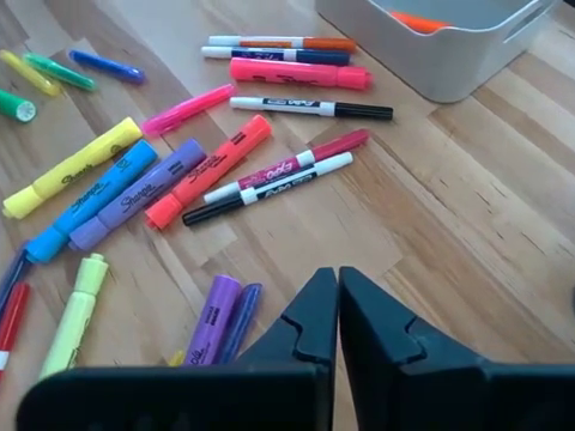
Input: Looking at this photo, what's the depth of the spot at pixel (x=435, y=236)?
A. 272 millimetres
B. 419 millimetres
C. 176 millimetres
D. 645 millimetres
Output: A
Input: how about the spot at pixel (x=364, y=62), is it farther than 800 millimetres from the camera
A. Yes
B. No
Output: B
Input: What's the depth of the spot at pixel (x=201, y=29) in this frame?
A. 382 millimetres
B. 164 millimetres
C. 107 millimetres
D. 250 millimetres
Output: A
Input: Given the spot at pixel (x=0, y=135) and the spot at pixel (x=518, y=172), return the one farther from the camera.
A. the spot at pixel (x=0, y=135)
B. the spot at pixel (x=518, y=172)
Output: A
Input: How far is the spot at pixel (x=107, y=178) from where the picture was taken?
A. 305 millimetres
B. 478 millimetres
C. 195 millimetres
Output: A
